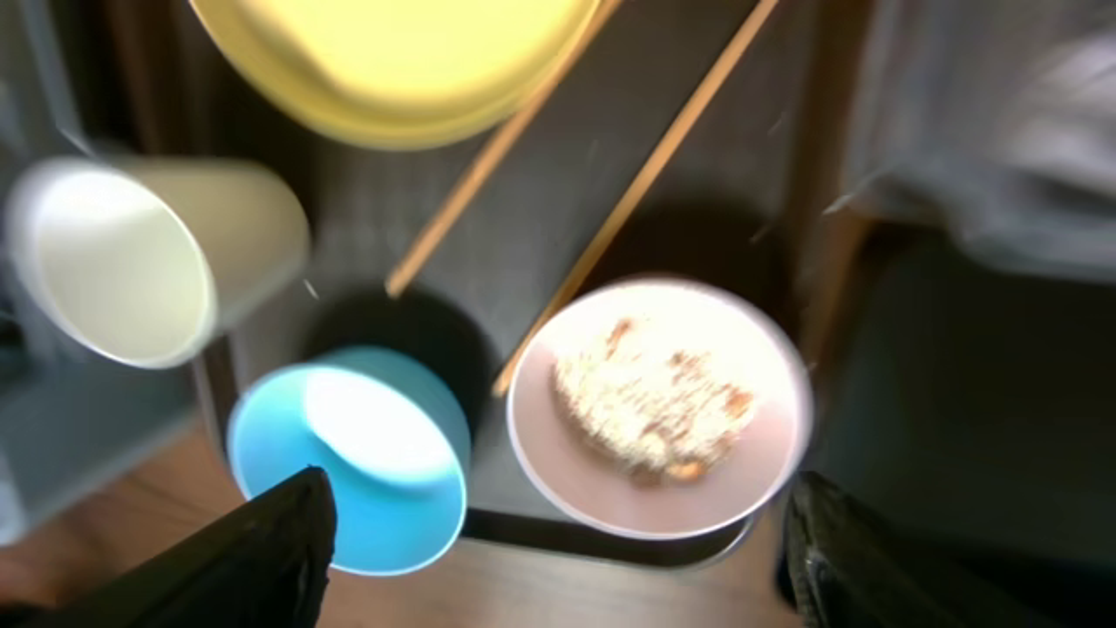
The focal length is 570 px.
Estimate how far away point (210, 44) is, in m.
0.252
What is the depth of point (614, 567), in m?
0.325
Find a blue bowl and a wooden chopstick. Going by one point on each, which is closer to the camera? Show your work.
Blue bowl: at (401, 520), depth: about 31.1 cm
Wooden chopstick: at (741, 40), depth: about 21.8 cm
Compare the depths: 21.8 < 31.1
Closer: wooden chopstick
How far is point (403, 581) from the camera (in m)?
0.357
